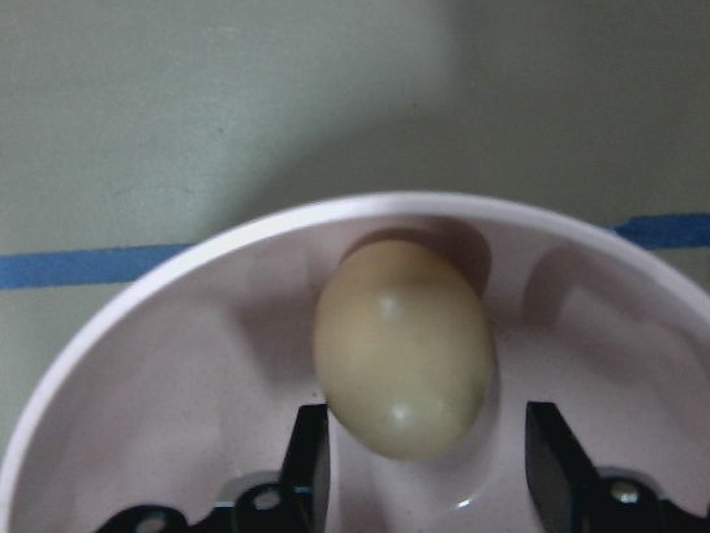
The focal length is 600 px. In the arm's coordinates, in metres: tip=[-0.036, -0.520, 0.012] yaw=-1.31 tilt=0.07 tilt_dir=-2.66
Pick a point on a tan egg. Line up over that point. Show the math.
Tan egg: at (401, 347)
Going straight down, the gripper lands at: (425, 439)
Gap right in the picture ≈ -0.006 m
Gap up in the picture ≈ 0.032 m
Picture right, in the arm's axes = (cos(yaw), sin(yaw)) = (cos(-1.31), sin(-1.31)) = (0.258, -0.966)
Picture up, in the arm's axes = (-sin(yaw), cos(yaw)) = (0.966, 0.258)
Move = gap right * picture right + gap up * picture up = -0.006 * (0.258, -0.966) + 0.032 * (0.966, 0.258) = (0.029, 0.014) m
Goal = tip + move = (-0.036, -0.520) + (0.029, 0.014) = (-0.007, -0.506) m
Length of the move = sqrt(0.029^2 + 0.014^2) = 0.032 m
Lined up already (within 0.02 m)? 0.032 >= 0.02, so no
